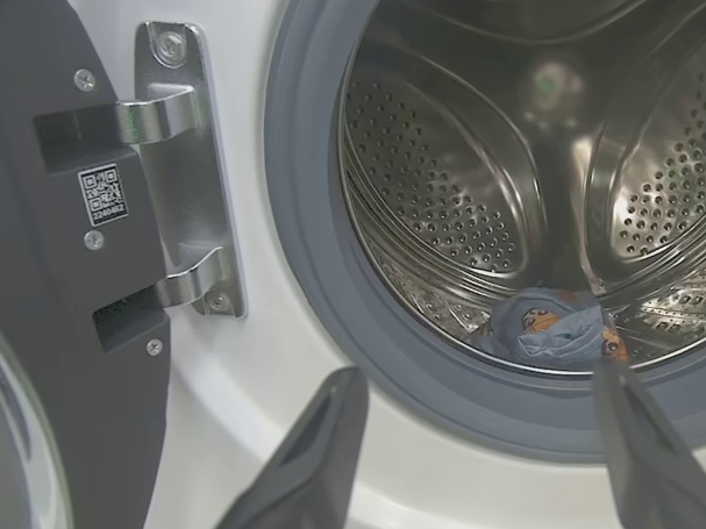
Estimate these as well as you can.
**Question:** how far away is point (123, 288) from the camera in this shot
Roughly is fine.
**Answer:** Roughly 10 in.

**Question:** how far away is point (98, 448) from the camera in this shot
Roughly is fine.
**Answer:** Roughly 10 in.

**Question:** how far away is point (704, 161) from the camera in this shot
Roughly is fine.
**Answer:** Roughly 21 in.

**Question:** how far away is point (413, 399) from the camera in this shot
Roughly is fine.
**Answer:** Roughly 13 in.

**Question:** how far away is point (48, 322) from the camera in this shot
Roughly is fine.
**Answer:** Roughly 9 in.

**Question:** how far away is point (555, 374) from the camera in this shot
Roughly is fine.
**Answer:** Roughly 14 in.

